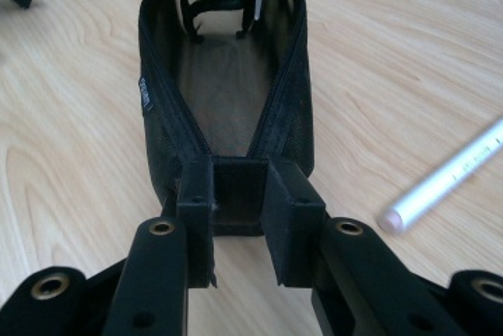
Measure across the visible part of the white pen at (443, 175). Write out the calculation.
True size: about 1.3 cm
Edge pixels: (438, 168), (453, 186)
Apparent size = sqrt((453 - 438)^2 + (186 - 168)^2) = 23 px
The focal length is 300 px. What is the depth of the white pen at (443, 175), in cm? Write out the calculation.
Distance from the camera = focal length * true size / apparent size = 300 * 1.3 / 23 = 17.0 cm
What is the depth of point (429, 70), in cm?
24.6
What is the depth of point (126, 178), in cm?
19.3
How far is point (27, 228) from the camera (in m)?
0.175
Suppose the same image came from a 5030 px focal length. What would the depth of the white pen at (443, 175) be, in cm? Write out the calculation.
Distance from the camera = focal length * true size / apparent size = 5030 * 1.3 / 23 = 284.3 cm
